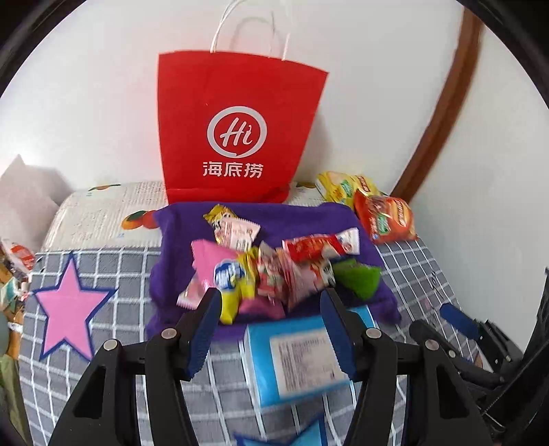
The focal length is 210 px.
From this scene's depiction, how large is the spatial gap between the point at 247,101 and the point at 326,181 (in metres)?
0.277

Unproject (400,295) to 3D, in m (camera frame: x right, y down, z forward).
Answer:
(0.243, 0.108, 0.333)

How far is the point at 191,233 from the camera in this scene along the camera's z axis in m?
0.310

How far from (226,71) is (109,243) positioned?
0.312 m

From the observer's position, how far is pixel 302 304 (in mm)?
289

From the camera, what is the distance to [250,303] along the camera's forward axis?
0.241 metres

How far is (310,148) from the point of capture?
1.494 feet

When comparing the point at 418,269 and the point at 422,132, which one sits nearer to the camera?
the point at 418,269

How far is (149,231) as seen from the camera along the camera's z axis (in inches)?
12.44

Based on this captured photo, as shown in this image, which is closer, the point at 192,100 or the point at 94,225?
the point at 192,100

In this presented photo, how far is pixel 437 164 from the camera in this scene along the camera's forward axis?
48.7 cm

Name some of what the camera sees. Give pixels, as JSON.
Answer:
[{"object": "plain white wall", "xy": [102, 102]}, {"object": "pink star", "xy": [67, 305]}]

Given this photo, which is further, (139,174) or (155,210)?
(139,174)

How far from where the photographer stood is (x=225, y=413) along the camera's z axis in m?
0.175

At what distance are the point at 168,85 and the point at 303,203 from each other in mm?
349

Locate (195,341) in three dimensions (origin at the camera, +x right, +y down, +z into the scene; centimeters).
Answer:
(-3.0, 4.0, 7.2)

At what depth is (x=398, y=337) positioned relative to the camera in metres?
0.276

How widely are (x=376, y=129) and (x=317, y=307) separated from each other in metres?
0.462
